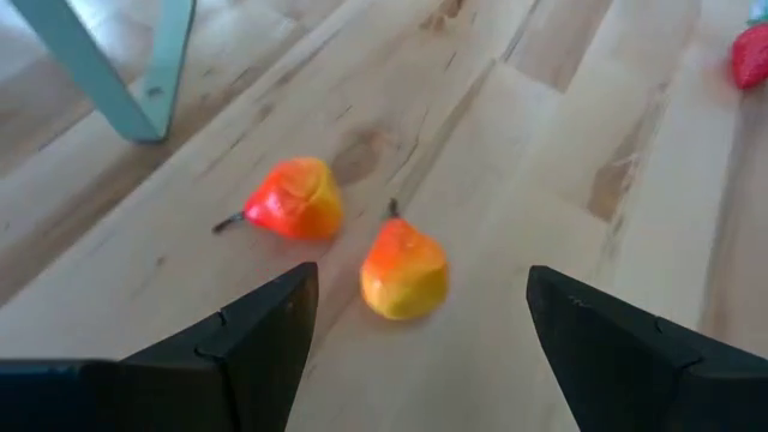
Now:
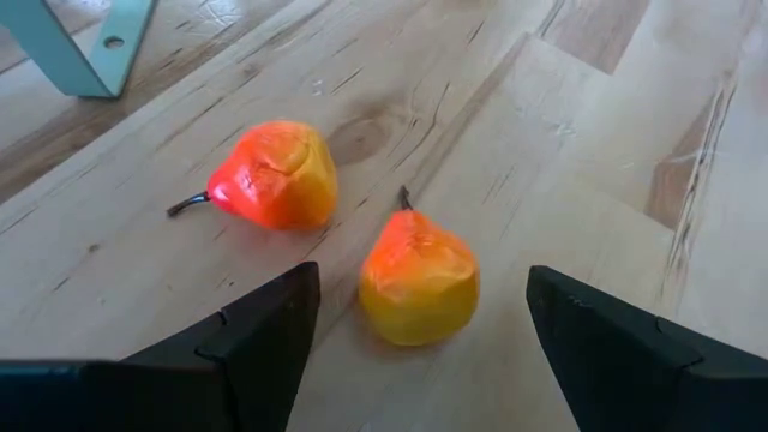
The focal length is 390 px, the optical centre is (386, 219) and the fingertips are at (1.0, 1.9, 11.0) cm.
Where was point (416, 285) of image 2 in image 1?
[403, 275]
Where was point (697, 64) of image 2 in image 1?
[638, 78]
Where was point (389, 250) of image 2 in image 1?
[383, 250]
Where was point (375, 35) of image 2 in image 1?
[364, 71]
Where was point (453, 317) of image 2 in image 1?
[431, 297]
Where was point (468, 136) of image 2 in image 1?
[444, 154]
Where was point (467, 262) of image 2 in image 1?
[440, 256]
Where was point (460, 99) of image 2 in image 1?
[437, 122]
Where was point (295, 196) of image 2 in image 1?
[312, 215]
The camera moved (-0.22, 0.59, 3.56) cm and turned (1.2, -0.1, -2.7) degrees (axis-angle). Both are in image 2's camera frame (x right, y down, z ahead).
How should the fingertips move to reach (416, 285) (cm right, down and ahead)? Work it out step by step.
Match in image 1: (403, 275)
Lens distortion: small
With the camera's turn undone = (403, 275) rotated by (-1.2, 0.1, 2.7) degrees = (401, 284)
Disparity in x = 401 - 416 = -15 px
Pixels from centre = 401 - 386 = 15 px
Depth = (focal length * move right - pixels from centre * move ahead) / disparity = (390 * (-0.22) - 15 * 3.56) / (-15) = (-85.8 - 53.4) / (-15) = -139.2 / (-15) = 9.3 cm
Right of the camera = (x - centre x) * depth / focal length = (416 - 386) * 9.3 / 390 = 0.7 cm
Down from the camera = (y - centre y) * depth / focal length = (285 - 219) * 9.3 / 390 = 1.6 cm
From the fingertips = (right, down, depth) - fingertips = (0.7, 1.6, 9.3) - (1.0, 1.9, 11.0) = (-0.3, -0.3, -1.7) cm
Between the fingers? yes
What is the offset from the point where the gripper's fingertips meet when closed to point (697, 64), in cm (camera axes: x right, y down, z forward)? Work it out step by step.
Match in image 1: (638, 78)
Lens distortion: small
With the camera's turn undone = (638, 78) rotated by (-1.2, 0.1, 2.7) degrees = (643, 99)
Disparity in x = 643 - 697 = -54 px
Pixels from centre = 643 - 386 = 257 px
Depth = (focal length * move right - pixels from centre * move ahead) / disparity = (390 * (-0.22) - 257 * 3.56) / (-54) = (-85.8 - 914.92) / (-54) = -1000.72 / (-54) = 18.5 cm
Right of the camera ~ 15.0 cm
Down from the camera ~ -7.5 cm
From the fingertips = (right, down, depth) - fingertips = (15.0, -7.5, 18.5) - (1.0, 1.9, 11.0) = (14.0, -9.4, 7.5) cm
Between the fingers? no
